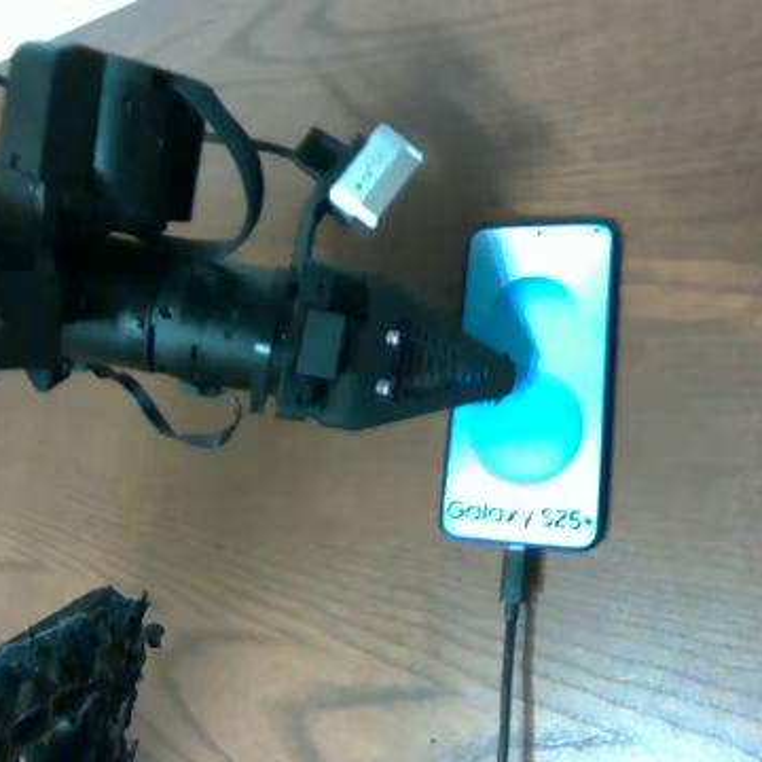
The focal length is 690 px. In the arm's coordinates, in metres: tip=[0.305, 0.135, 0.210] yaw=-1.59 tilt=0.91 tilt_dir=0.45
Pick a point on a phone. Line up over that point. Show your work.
Phone: pixel (530, 441)
Where the gripper would land: (729, 630)
Gap right in the image ≈ -0.080 m
Gap up in the image ≈ 0.084 m
Image right, in the arm's axes = (cos(yaw), sin(yaw)) = (cos(-1.59), sin(-1.59)) = (-0.019, -1.000)
Image up, in the arm's axes = (-sin(yaw), cos(yaw)) = (1.000, -0.019)
Move = gap right · image right + gap up · image up = -0.080 · (-0.019, -1.000) + 0.084 · (1.000, -0.019) = (0.086, 0.078) m
New position = tip + move = (0.305, 0.135) + (0.086, 0.078) = (0.391, 0.213) m
Length of the move = √(0.086² + 0.078²) = 0.116 m
Already lined up (within 0.02 m)? 0.116 ≥ 0.02, so no
